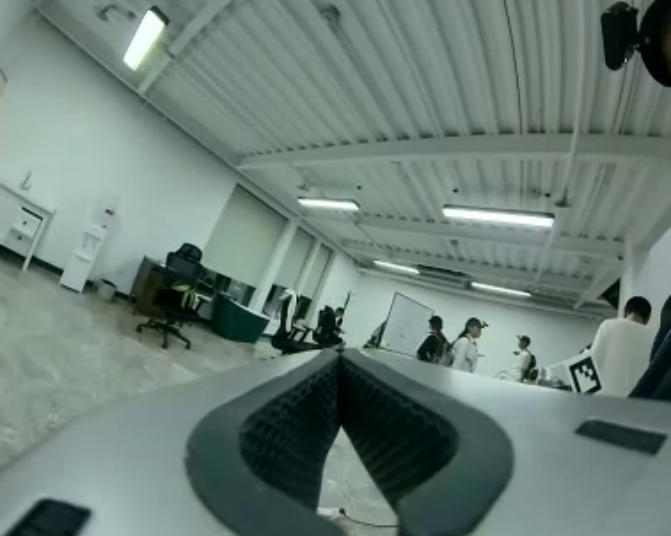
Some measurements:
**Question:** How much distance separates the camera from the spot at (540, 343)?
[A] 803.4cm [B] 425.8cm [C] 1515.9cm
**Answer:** B

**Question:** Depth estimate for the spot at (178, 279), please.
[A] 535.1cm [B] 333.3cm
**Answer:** B

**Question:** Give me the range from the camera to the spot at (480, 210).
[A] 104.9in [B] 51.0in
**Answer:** A

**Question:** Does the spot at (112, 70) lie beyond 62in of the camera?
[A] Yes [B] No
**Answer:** A

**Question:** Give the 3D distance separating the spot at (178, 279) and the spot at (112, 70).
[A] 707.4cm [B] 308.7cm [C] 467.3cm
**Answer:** B

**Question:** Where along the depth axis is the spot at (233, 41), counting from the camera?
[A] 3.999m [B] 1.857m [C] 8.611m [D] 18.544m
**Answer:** B

